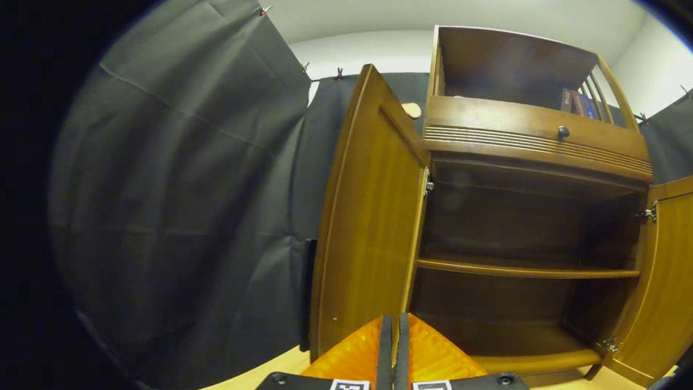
Please compute the straight-line distance between the brown wooden double-door shoe cabinet seen at [534, 162] and the surface at [552, 163]. Answer in cm. Just the number. -> 4.1
the depth at the surface at [347, 191]? Answer in cm. Just the number. -> 19.6
What's the length of the vector from the surface at [343, 91] to the surface at [534, 93]? Answer in cm. Just the number. -> 97.9
What's the depth to the brown wooden double-door shoe cabinet seen at [534, 162]? Answer in cm. Just the number. -> 35.2
What distance is there between the surface at [399, 52] and the surface at [488, 300]? Answer in cm. Just the number. -> 218.5
Give me the range from the camera to the surface at [511, 240]. Answer in cm. Just the number. -> 61.8
